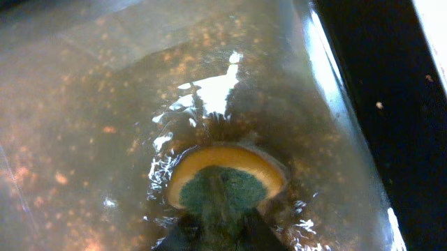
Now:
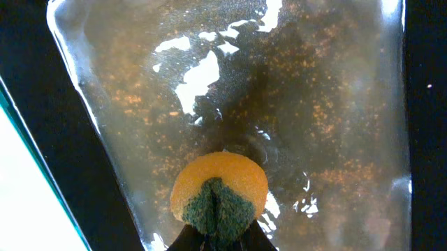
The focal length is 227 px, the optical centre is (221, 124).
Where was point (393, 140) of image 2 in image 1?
[365, 182]
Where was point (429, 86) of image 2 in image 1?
[378, 104]
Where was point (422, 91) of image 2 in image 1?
[375, 114]
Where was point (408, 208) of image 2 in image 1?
out of view
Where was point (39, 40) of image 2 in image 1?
out of view
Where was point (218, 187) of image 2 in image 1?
moved
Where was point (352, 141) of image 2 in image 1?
[313, 191]
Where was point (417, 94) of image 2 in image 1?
[370, 118]
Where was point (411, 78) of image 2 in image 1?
[359, 98]
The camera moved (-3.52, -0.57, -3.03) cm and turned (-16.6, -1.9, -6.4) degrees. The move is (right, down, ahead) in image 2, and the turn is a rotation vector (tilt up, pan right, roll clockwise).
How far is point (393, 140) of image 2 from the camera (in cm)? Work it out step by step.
Same point in image 1: (365, 182)
Lens distortion: small
Without the rotation = (365, 182) rotated by (16.6, 1.9, 6.4) degrees = (366, 131)
Parallax in x = 366 - 393 = -27 px
Pixels from centre = 366 - 221 = 145 px
Depth = (focal length * move right - pixels from centre * move ahead) / parallax = (227 * (-3.52) - 145 * (-3.03)) / (-27) = (-799.04 - (-439.35)) / (-27) = -359.69 / (-27) = 13.3 cm
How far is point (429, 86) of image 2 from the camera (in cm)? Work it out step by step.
Same point in image 1: (378, 104)
Lens distortion: small
Without the rotation = (378, 104) rotated by (16.6, 1.9, 6.4) degrees = (405, 53)
Parallax in y = 53 - 86 = -33 px
Pixels from centre = 53 - 124 = -71 px
Depth = (focal length * move down - pixels from centre * move ahead) / parallax = (227 * (-0.57) - (-71) * (-3.03)) / (-33) = (-129.39 - 215.13) / (-33) = -344.52 / (-33) = 10.4 cm
